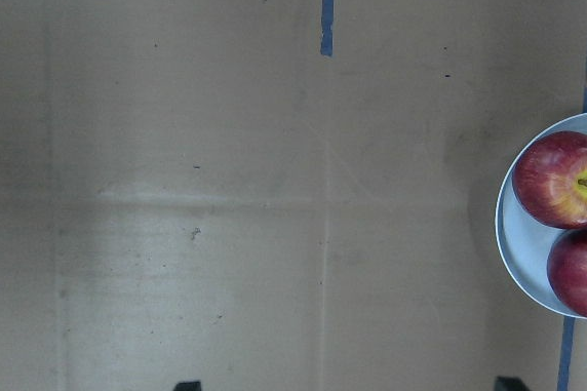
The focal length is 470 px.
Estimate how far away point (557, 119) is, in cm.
42.2
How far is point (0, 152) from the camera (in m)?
0.43
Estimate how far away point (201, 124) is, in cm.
42.6
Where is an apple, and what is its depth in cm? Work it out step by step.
Position in the image: (569, 174)
Edges: (552, 225), (582, 134)
Size in the image = √((582 − 552)² + (225 − 134)²) = 96 px
Physical size ≈ 7.4 cm
Distance from the camera = focal length × physical size / size in the image = 470 × 7.4 / 96 = 36.2 cm
